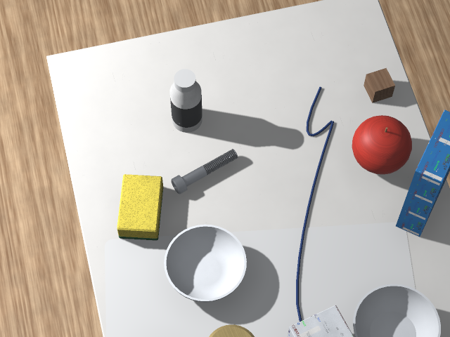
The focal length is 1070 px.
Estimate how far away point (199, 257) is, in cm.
147.4
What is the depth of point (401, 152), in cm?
148.2
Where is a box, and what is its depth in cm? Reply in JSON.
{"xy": [427, 180], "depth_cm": 135.0}
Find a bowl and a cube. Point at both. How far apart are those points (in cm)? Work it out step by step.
Bowl: at (204, 262), depth: about 147.0 cm
Cube: at (379, 85), depth: about 156.7 cm
Difference across the image: about 35.7 cm
Depth difference = 156.7 - 147.0 = 9.7 cm
Straight-line distance = sqrt(difference across the image^2 + depth difference^2) = sqrt(35.7^2 + 9.7^2) = 37.0 cm
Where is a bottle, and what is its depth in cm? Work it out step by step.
Pixel: (185, 102)
Edge pixels: (171, 101), (201, 99)
Span in pixels = sqrt((201 - 171)^2 + (101 - 99)^2) = 30 px
True span: about 4.2 cm
Depth = focal length * true span / span in pixels = 1070 * 4.2 / 30 = 149.8 cm
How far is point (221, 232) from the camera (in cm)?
146.3
